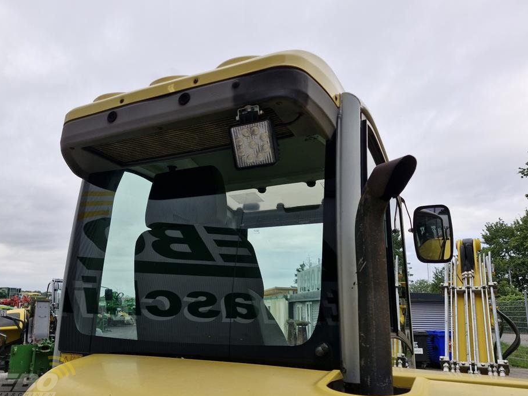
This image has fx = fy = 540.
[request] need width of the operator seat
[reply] 0.58 m.
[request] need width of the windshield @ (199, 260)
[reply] 1.17 m.
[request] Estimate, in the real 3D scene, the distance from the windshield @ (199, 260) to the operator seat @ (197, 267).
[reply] 0.04 m.
